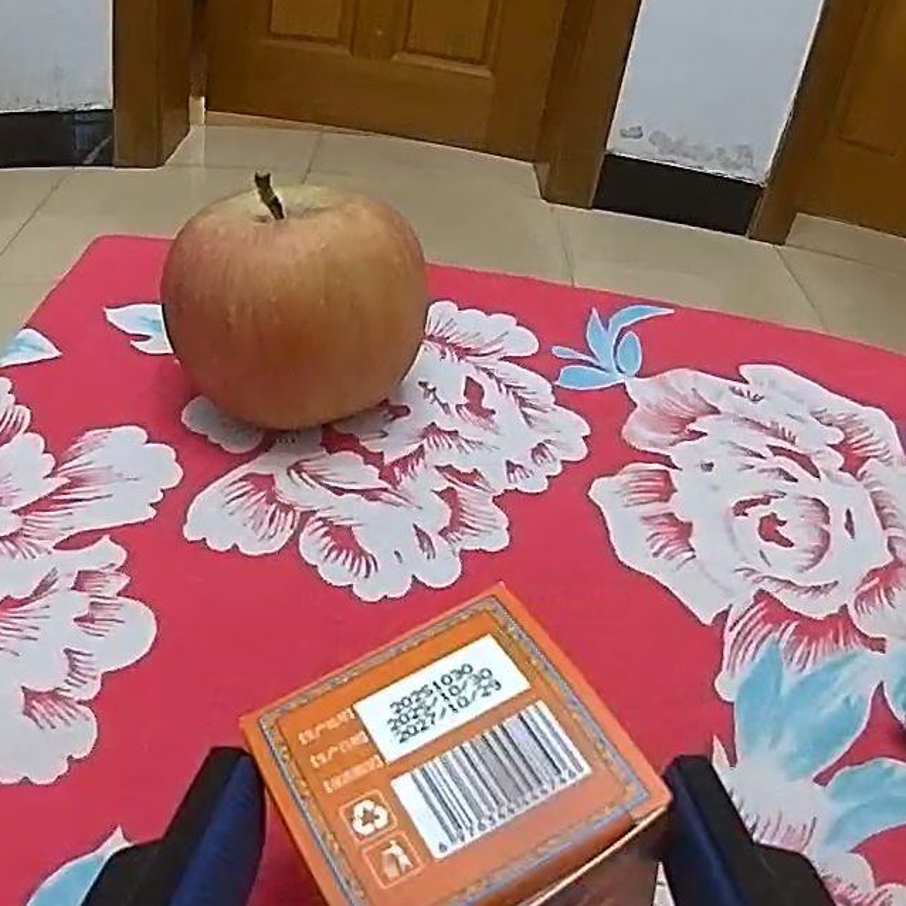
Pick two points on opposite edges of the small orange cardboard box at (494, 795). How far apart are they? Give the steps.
Real size ≈ 4.3 cm
Edge pixels: (319, 888), (621, 728)
Size in pixels = sqrt((621 - 319)^2 + (888 - 728)^2) = 342 px
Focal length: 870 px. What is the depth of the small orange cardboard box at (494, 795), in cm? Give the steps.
Distance = focal length * real size / size in pixels = 870 * 4.3 / 342 = 10.9 cm
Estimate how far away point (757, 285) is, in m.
1.58
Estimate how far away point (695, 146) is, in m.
1.60
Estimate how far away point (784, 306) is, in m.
1.54
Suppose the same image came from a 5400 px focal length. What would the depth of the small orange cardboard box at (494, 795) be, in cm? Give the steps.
Distance = focal length * real size / size in pixels = 5400 * 4.3 / 342 = 67.9 cm
